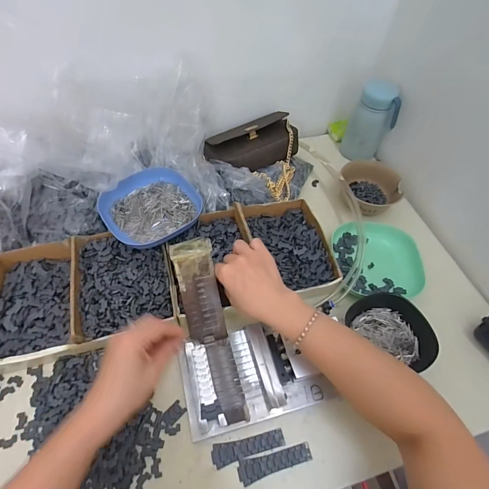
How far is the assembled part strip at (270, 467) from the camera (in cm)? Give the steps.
Edge pixels: (238, 475), (308, 446)
Real size ~ 8.9 cm
Size in pixels = sqrt((308 - 238)**2 + (475 - 446)**2) = 76 px
Focal length ~ 320 px
Depth = focal length * real size / size in pixels = 320 * 8.9 / 76 = 37.5 cm
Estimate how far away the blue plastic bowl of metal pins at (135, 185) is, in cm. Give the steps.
Edge pixels: (108, 230), (192, 184)
Real size ~ 15.1 cm
Size in pixels = sqrt((192 - 108)**2 + (230 - 184)**2) = 96 px
Depth = focal length * real size / size in pixels = 320 * 15.1 / 96 = 50.3 cm
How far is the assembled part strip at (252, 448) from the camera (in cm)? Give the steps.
Edge pixels: (211, 458), (282, 432)
Real size ~ 8.9 cm
Size in pixels = sqrt((282 - 211)**2 + (458 - 432)**2) = 76 px
Depth = focal length * real size / size in pixels = 320 * 8.9 / 76 = 37.5 cm
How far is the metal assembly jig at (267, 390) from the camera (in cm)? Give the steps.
Edge pixels: (190, 430), (333, 387)
Real size ~ 19.3 cm
Size in pixels = sqrt((333 - 190)**2 + (430 - 387)**2) = 149 px
Depth = focal length * real size / size in pixels = 320 * 19.3 / 149 = 41.4 cm
